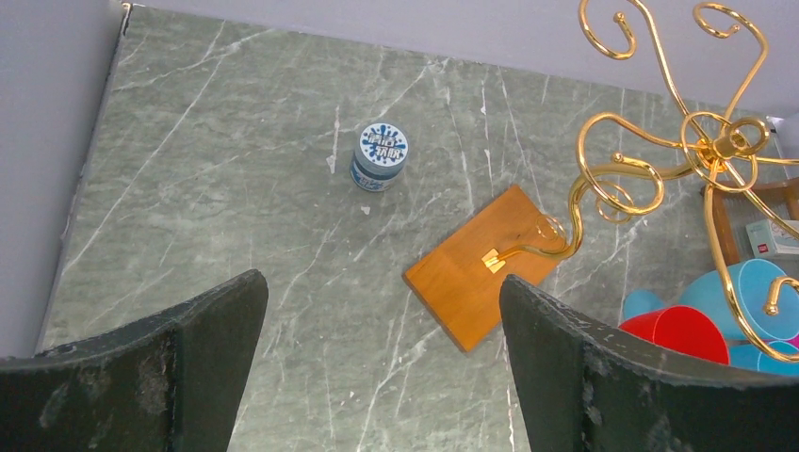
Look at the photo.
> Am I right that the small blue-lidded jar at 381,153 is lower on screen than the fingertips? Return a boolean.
False
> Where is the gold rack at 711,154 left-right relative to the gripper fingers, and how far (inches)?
Right 7.8 inches
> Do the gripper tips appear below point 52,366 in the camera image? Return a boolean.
False
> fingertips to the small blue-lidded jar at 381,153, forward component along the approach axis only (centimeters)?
28.9 centimeters
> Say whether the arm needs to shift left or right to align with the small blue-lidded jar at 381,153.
Left
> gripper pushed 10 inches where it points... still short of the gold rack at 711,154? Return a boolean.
False
